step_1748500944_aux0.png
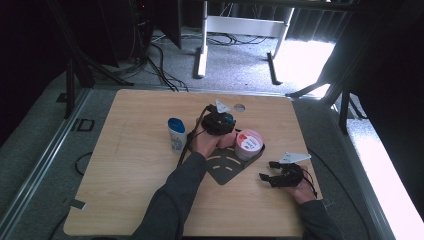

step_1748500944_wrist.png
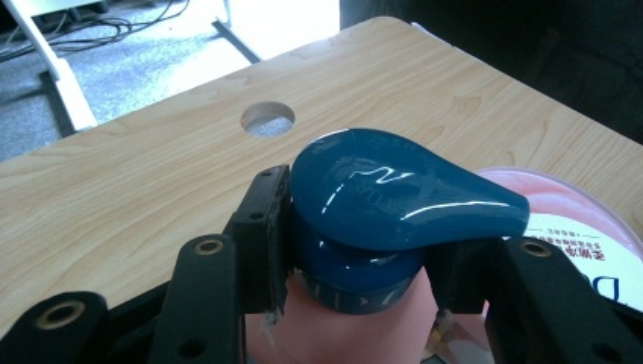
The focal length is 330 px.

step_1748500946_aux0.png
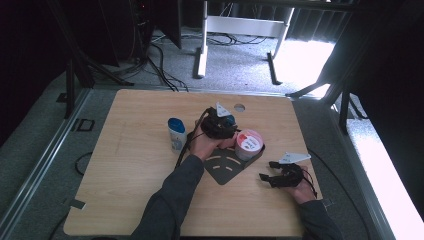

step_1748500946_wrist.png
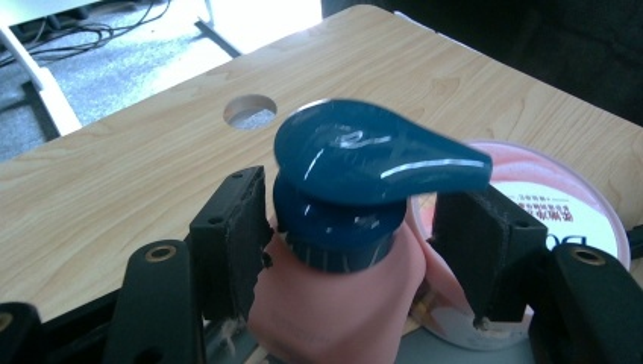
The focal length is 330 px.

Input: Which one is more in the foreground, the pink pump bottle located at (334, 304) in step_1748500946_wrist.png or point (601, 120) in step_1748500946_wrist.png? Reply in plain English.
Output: Between the pink pump bottle located at (334, 304) in step_1748500946_wrist.png and point (601, 120) in step_1748500946_wrist.png, the one that comes first in depth is the pink pump bottle located at (334, 304) in step_1748500946_wrist.png.
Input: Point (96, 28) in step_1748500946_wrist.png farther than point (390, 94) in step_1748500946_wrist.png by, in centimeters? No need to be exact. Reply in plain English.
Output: Point (96, 28) in step_1748500946_wrist.png is more remote from the camera than point (390, 94) in step_1748500946_wrist.png by 124 cm.
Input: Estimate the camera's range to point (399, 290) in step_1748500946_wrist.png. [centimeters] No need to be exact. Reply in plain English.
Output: The image puts point (399, 290) in step_1748500946_wrist.png at a depth of 12 cm.
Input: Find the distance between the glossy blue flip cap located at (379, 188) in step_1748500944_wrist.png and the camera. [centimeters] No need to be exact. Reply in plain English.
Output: The glossy blue flip cap located at (379, 188) in step_1748500944_wrist.png has a depth from the camera of 8 cm.
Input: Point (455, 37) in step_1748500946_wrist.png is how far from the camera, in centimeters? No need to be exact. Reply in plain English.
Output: In camera coordinates, point (455, 37) in step_1748500946_wrist.png has a depth of 122 cm.
